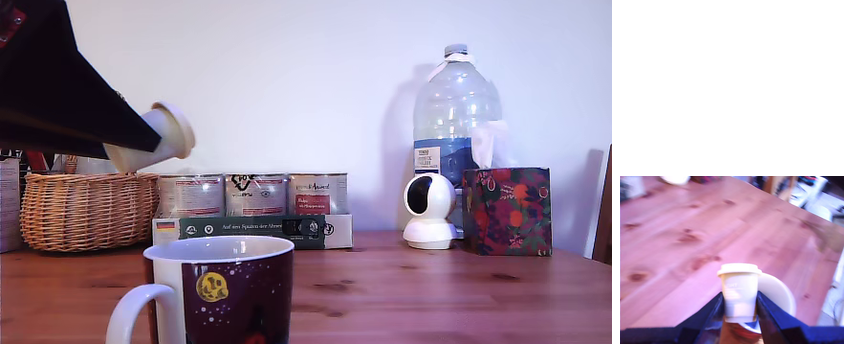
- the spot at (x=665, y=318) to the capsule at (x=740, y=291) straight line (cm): 17.7
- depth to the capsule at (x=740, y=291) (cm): 11.9
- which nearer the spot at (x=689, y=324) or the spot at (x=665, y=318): spot at (x=689, y=324)
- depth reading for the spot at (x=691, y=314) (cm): 25.3
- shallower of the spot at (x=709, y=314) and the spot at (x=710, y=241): spot at (x=709, y=314)
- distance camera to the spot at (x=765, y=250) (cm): 36.9
